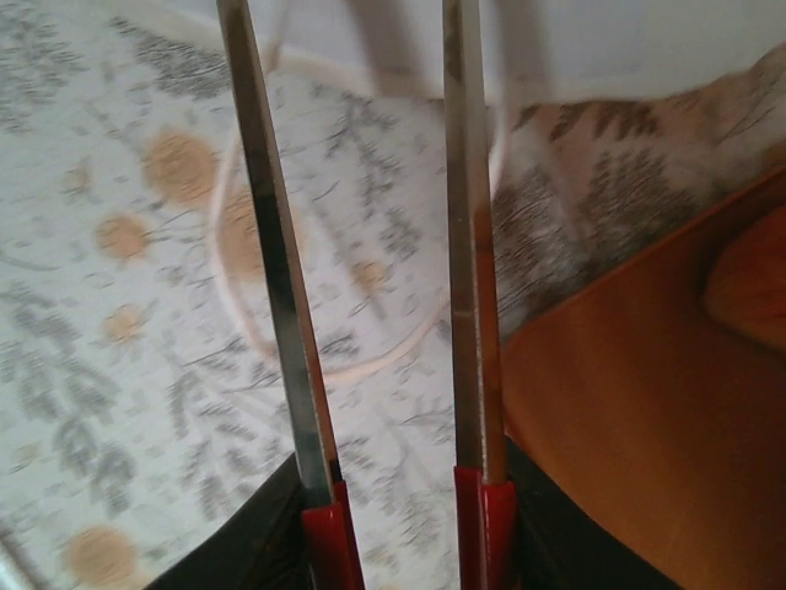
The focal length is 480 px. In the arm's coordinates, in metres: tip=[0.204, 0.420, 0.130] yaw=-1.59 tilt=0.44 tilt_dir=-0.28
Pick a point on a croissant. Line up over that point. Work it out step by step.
Croissant: at (746, 285)
Going straight down, the gripper lands at: (370, 359)
Error right in the picture ≈ 0.161 m
Error up in the picture ≈ 0.030 m
Picture right, in the arm's axes = (cos(yaw), sin(yaw)) = (cos(-1.59), sin(-1.59)) = (-0.019, -1.000)
Picture up, in the arm's axes = (-sin(yaw), cos(yaw)) = (1.000, -0.019)
Move = error right × picture right + error up × picture up = 0.161 × (-0.019, -1.000) + 0.030 × (1.000, -0.019) = (0.027, -0.162) m
Target = tip + move = (0.204, 0.420) + (0.027, -0.162) = (0.231, 0.258) m
Distance to move = √(0.027² + (-0.162)²) = 0.164 m
Lined up before moving (within 0.02 m)? 0.164 ≥ 0.02, so no
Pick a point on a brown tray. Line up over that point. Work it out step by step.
Brown tray: at (647, 408)
Going straight down, the gripper lands at: (370, 359)
Error right in the picture ≈ 0.132 m
Error up in the picture ≈ -0.028 m
Picture right, in the arm's axes = (cos(yaw), sin(yaw)) = (cos(-1.59), sin(-1.59)) = (-0.019, -1.000)
Picture up, in the arm's axes = (-sin(yaw), cos(yaw)) = (1.000, -0.019)
Move = error right × picture right + error up × picture up = 0.132 × (-0.019, -1.000) + (-0.028) × (1.000, -0.019) = (-0.031, -0.131) m
Target = tip + move = (0.204, 0.420) + (-0.031, -0.131) = (0.173, 0.289) m
Distance to move = √((-0.031)² + (-0.131)²) = 0.135 m
Lined up before moving (within 0.02 m)? 0.135 ≥ 0.02, so no
